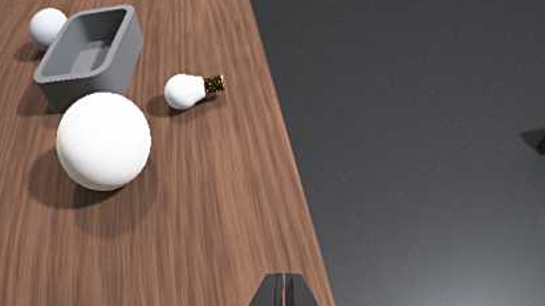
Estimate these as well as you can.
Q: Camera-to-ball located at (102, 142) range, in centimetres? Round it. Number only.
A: 19
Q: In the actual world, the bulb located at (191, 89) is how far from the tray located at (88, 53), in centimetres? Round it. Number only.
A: 13
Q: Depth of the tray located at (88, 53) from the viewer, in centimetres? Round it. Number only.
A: 31
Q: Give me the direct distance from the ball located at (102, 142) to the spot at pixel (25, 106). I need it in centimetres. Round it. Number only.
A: 15
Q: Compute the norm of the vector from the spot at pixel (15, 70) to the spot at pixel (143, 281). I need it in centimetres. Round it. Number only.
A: 26
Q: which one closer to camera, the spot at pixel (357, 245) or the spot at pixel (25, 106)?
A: spot at pixel (25, 106)
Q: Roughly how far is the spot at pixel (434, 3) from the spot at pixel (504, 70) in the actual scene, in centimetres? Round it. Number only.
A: 63
